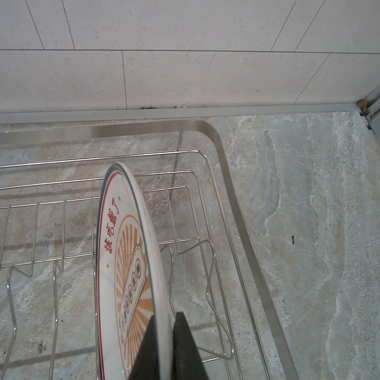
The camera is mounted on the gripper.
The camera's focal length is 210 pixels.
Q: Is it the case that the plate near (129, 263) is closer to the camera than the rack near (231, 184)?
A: yep
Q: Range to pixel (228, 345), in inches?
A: about 8.9 inches
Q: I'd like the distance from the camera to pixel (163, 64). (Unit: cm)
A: about 31.5 centimeters
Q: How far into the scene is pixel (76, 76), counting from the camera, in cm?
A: about 29.5 centimeters
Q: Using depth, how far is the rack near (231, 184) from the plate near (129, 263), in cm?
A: about 9.9 centimeters
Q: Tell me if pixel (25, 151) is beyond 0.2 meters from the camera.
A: yep
